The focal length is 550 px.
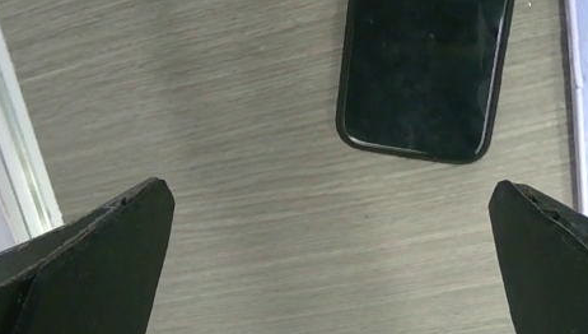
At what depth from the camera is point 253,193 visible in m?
0.301

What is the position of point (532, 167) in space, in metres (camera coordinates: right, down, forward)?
(0.117, 0.000, 0.260)

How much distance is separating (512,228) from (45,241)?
100 mm

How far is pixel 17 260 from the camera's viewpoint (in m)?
0.096

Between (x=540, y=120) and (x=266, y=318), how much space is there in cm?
18.1

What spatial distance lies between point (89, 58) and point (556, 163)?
0.817 ft

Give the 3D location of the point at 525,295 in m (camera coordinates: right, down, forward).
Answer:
(0.052, 0.029, 0.121)

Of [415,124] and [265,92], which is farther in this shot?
[265,92]

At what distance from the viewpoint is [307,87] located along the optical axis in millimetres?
279

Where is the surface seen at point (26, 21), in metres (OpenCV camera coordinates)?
(-0.145, -0.080, 0.309)

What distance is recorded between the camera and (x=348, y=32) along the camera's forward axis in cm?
25.5

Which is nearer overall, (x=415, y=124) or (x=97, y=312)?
(x=97, y=312)

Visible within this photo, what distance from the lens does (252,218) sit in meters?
0.304

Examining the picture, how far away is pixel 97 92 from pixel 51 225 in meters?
0.083

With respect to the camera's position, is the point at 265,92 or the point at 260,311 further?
the point at 260,311

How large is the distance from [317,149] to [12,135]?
177 millimetres

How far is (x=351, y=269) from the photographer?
0.975 ft

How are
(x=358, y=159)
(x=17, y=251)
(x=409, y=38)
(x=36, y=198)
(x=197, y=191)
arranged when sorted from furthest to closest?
(x=36, y=198), (x=197, y=191), (x=358, y=159), (x=409, y=38), (x=17, y=251)

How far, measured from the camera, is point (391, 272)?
0.958 feet

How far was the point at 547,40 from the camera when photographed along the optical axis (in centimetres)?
24.4

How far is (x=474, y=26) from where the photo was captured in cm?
24.1

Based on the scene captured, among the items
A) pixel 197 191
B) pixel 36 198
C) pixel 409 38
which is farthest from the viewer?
pixel 36 198
